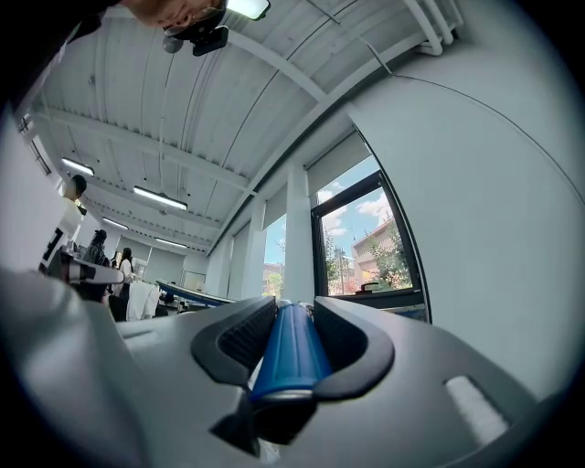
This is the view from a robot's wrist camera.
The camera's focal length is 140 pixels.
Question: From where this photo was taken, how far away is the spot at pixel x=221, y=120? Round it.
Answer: roughly 1.3 m

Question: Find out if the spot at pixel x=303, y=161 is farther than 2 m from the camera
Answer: no

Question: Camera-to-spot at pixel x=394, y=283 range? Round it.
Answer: roughly 0.7 m

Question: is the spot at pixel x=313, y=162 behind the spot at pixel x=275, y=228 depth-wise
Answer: no

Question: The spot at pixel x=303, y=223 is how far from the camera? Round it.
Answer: roughly 1.2 m

